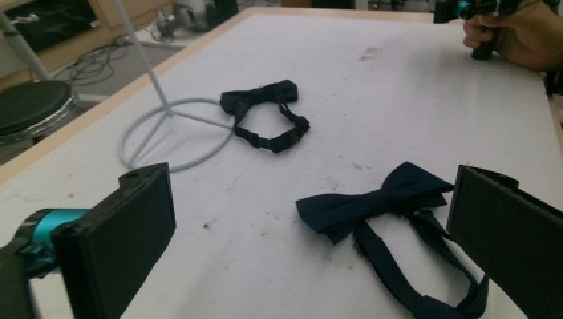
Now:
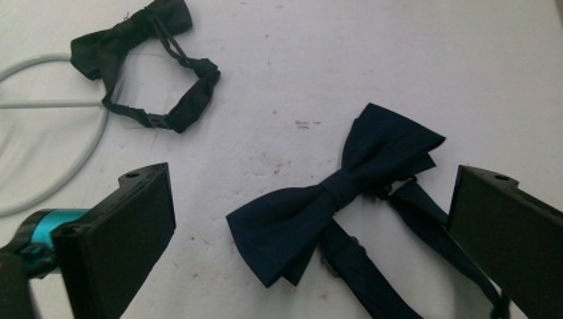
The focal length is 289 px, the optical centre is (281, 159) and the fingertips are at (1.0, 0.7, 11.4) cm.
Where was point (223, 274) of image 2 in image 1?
[283, 238]
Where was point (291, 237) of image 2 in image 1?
[338, 214]
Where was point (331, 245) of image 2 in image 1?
[363, 235]
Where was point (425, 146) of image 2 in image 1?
[440, 187]
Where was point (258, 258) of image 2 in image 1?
[315, 219]
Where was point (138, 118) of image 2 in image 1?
[251, 140]
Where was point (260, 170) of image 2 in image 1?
[323, 186]
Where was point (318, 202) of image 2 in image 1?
[360, 201]
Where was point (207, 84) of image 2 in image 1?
[300, 130]
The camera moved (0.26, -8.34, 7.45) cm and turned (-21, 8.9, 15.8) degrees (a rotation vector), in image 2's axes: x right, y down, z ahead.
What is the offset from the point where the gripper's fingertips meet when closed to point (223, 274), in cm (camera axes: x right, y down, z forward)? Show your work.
Same point in image 1: (283, 238)
Lens distortion: small
Corrected for the turn = (283, 238) rotated by (21, -8.9, -15.8) degrees = (245, 134)
Shift in y = 134 − 274 = -140 px
Pixels from centre = 134 − 159 = -25 px
Depth = (focal length × move down − pixels from centre × move ahead) ÷ shift = (289 × (-8.34) − (-25) × 7.45) ÷ (-140) = (-2410.26 − (-186.25)) ÷ (-140) = -2224.01 ÷ (-140) = 15.9 cm
Right of the camera = (x − centre x) × depth ÷ focal length = (223 − 281) × 15.9 ÷ 289 = -3.2 cm
Down from the camera = (y − centre y) × depth ÷ focal length = (274 − 159) × 15.9 ÷ 289 = 6.3 cm
From the fingertips = (right, down, depth) − fingertips = (-3.2, 6.3, 15.9) − (1.0, 0.7, 11.4) = (-4.2, 5.6, 4.5) cm
Would the fingertips close on that exact spot? no
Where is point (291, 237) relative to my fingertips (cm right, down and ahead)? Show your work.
Same point in image 1: (338, 214)
Lens distortion: small
Corrected for the turn = (338, 214) rotated by (21, -8.9, -15.8) degrees = (291, 97)
Shift in y = 97 − 237 = -140 px
Pixels from centre = 97 − 159 = -62 px
Depth = (focal length × move down − pixels from centre × move ahead) ÷ shift = (289 × (-8.34) − (-62) × 7.45) ÷ (-140) = (-2410.26 − (-461.9)) ÷ (-140) = -1948.36 ÷ (-140) = 13.9 cm
Right of the camera = (x − centre x) × depth ÷ focal length = (291 − 281) × 13.9 ÷ 289 = 0.5 cm
Down from the camera = (y − centre y) × depth ÷ focal length = (237 − 159) × 13.9 ÷ 289 = 3.8 cm
From the fingertips = (right, down, depth) − fingertips = (0.5, 3.8, 13.9) − (1.0, 0.7, 11.4) = (-0.5, 3.1, 2.5) cm
Would the fingertips close on that exact spot? no
